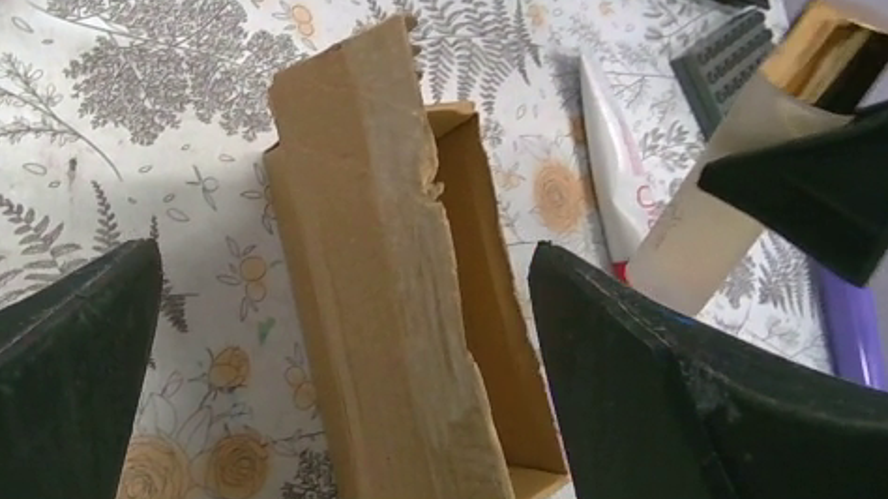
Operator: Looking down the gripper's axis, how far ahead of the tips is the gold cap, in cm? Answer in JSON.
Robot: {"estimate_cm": 14.5}
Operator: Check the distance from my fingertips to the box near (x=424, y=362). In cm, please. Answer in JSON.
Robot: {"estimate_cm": 5.0}
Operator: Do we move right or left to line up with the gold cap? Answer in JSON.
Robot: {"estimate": "right"}
